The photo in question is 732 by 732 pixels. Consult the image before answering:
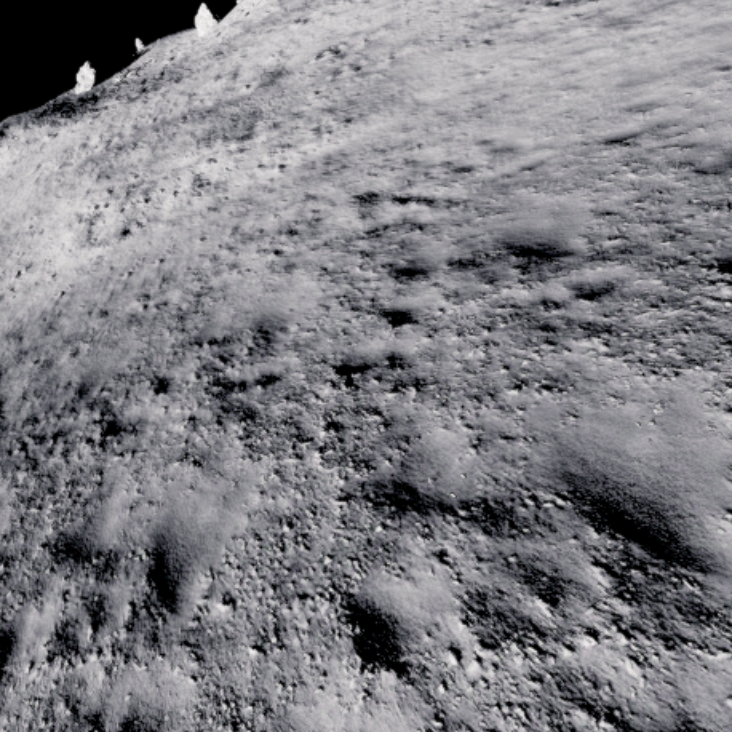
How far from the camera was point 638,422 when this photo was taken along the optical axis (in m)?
4.27

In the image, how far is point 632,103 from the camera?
29.9ft

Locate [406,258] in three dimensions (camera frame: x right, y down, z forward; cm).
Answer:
(61, -173, 820)

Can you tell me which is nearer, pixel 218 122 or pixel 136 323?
pixel 136 323

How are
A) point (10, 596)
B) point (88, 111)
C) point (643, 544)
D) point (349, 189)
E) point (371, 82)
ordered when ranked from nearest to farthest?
point (643, 544), point (10, 596), point (349, 189), point (371, 82), point (88, 111)

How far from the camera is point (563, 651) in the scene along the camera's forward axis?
327 centimetres

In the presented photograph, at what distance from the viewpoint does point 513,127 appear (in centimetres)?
1046

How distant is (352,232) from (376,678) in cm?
805

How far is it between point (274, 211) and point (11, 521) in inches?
356

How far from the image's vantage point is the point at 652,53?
10202mm

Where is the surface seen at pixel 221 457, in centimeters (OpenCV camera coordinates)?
(-177, 110, 606)

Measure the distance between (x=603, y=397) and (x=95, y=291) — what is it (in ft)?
46.3

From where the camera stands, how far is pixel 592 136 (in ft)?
29.0

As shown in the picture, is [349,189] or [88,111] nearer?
[349,189]

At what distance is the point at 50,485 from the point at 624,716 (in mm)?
7323

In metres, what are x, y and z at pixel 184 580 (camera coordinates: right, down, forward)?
(-1.75, 2.05, 4.81)

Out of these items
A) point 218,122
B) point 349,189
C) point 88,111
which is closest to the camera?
point 349,189

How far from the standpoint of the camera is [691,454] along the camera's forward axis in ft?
12.9

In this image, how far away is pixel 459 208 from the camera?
8838 millimetres

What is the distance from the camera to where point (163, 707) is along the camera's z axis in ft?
12.8

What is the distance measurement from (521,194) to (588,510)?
5.86 meters

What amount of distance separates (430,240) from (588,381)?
4.25 m

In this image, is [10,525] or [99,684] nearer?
[99,684]
